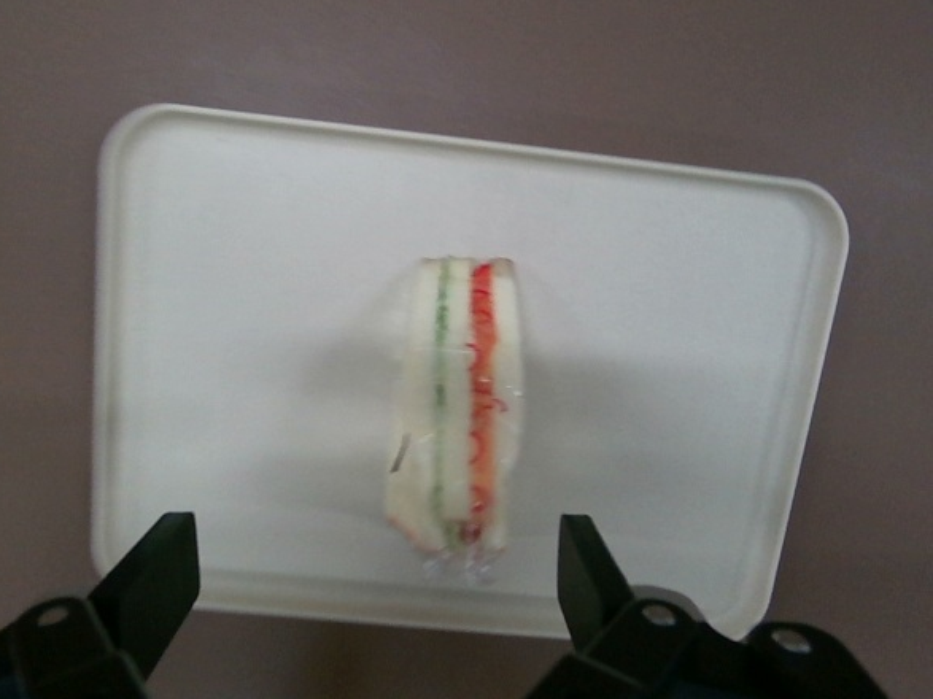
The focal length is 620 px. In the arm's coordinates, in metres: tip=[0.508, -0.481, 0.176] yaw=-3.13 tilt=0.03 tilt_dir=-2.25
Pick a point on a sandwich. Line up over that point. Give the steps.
Sandwich: pixel (460, 415)
Going straight down, the gripper lands at: (395, 396)
Error right in the picture ≈ 0.028 m
Error up in the picture ≈ 0.001 m
Picture right, in the arm's axes = (cos(yaw), sin(yaw)) = (cos(-3.13), sin(-3.13)) = (-1.000, -0.012)
Picture up, in the arm's axes = (-sin(yaw), cos(yaw)) = (0.012, -1.000)
Move = error right · picture right + error up · picture up = 0.028 · (-1.000, -0.012) + 0.001 · (0.012, -1.000) = (-0.028, -0.001) m
New position = tip + move = (0.508, -0.481) + (-0.028, -0.001) = (0.480, -0.482) m
Length of the move = √((-0.028)² + (-0.001)²) = 0.028 m
Lined up before the move (within 0.02 m)? 0.028 ≥ 0.02, so no
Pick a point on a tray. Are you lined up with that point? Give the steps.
Tray: pixel (236, 335)
Going straight down, the gripper lands at: (395, 396)
Error right in the picture ≈ -0.085 m
Error up in the picture ≈ 0.025 m
Picture right, in the arm's axes = (cos(yaw), sin(yaw)) = (cos(-3.13), sin(-3.13)) = (-1.000, -0.012)
Picture up, in the arm's axes = (-sin(yaw), cos(yaw)) = (0.012, -1.000)
Move = error right · picture right + error up · picture up = -0.085 · (-1.000, -0.012) + 0.025 · (0.012, -1.000) = (0.085, -0.024) m
New position = tip + move = (0.508, -0.481) + (0.085, -0.024) = (0.593, -0.505) m
Length of the move = √(0.085² + (-0.024)²) = 0.088 m
Lined up (within 0.02 m)? 0.088 ≥ 0.02, so no
